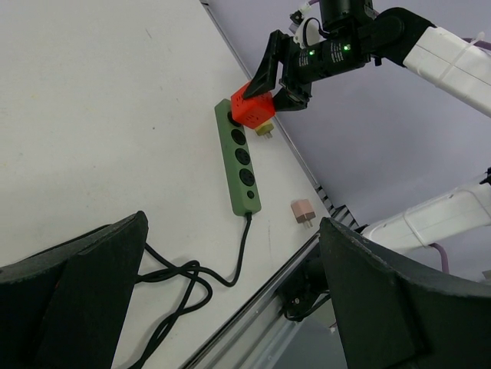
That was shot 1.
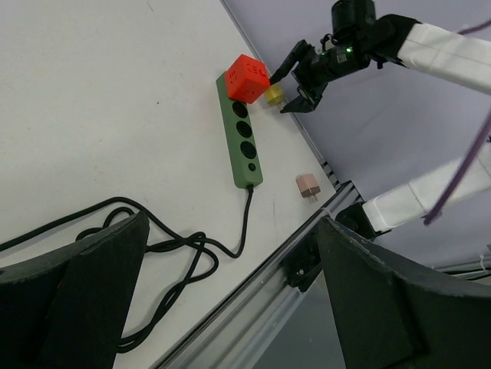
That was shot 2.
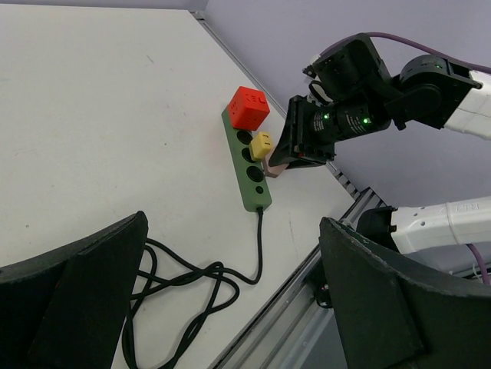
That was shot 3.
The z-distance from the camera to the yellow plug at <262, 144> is 55 centimeters.
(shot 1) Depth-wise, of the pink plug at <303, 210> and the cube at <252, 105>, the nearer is the cube.
